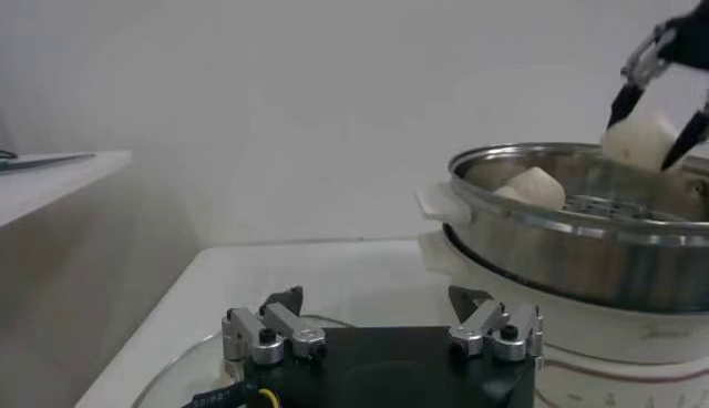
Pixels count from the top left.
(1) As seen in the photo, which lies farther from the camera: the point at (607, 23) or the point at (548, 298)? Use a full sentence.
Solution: As for the point at (607, 23) and the point at (548, 298), the farther away is the point at (607, 23).
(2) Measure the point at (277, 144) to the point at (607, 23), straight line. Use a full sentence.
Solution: A string stretched from the point at (277, 144) to the point at (607, 23) would measure 23.9 inches.
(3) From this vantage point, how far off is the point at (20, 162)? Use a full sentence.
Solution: The depth of the point at (20, 162) is 20.0 inches.
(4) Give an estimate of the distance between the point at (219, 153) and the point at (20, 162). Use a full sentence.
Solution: distance from the point at (219, 153) to the point at (20, 162) is roughly 10.9 inches
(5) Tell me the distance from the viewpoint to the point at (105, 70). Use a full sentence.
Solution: The point at (105, 70) sits 24.2 inches from the camera.
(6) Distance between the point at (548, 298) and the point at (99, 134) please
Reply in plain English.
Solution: Straight-line distance, the point at (548, 298) to the point at (99, 134): 29.5 inches.
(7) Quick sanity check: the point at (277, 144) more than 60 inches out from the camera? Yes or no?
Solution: no
